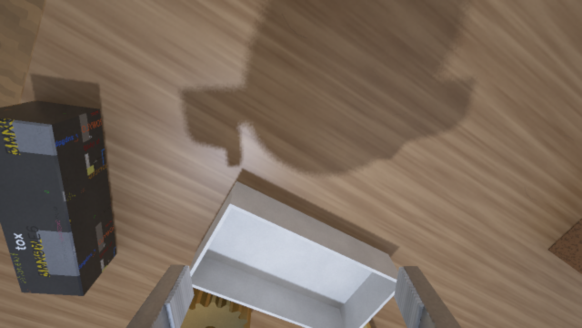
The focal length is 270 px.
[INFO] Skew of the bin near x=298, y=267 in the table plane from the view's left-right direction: 31°
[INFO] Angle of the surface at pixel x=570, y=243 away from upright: 0°
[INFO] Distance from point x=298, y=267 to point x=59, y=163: 6 inches
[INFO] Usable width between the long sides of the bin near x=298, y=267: 2 inches
